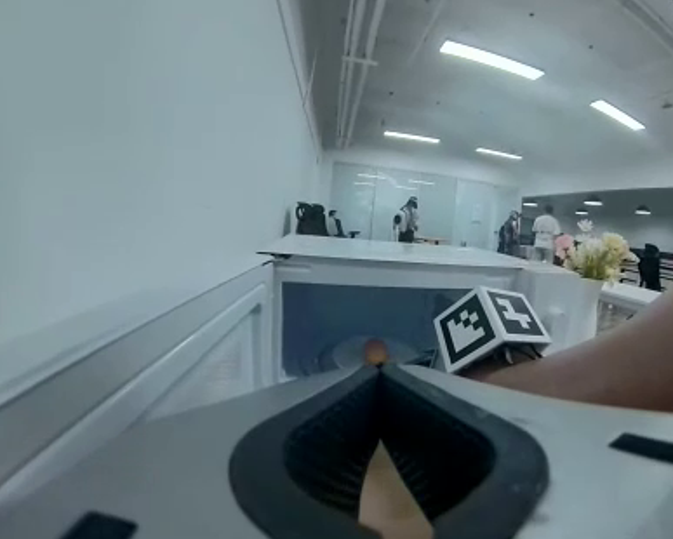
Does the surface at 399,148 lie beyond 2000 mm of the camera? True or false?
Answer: true
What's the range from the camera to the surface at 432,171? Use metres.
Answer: ~5.018 m
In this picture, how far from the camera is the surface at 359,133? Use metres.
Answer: ~5.307 m
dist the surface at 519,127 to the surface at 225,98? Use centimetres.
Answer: ~599.0 cm
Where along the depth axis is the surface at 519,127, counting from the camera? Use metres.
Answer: ~4.260 m
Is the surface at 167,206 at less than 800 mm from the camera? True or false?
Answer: true
